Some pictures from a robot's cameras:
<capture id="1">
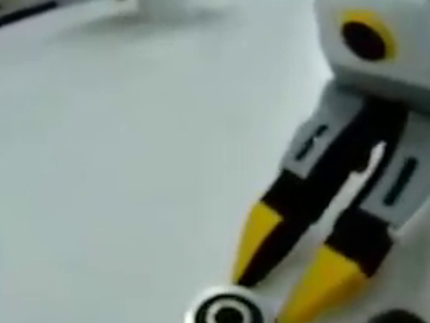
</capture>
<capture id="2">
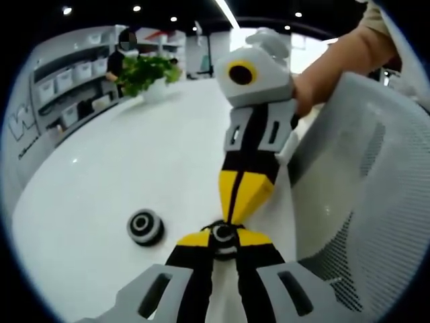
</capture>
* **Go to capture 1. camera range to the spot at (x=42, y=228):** 21 cm
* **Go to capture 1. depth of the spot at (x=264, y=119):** 34 cm
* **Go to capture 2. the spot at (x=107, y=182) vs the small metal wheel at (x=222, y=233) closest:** The small metal wheel at (x=222, y=233)
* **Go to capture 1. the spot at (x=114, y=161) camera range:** 27 cm
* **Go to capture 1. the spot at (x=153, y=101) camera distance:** 37 cm
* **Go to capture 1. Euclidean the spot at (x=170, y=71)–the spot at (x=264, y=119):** 18 cm
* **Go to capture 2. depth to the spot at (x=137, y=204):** 17 cm
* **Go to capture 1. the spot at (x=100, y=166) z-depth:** 27 cm
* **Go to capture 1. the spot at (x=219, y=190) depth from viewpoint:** 25 cm
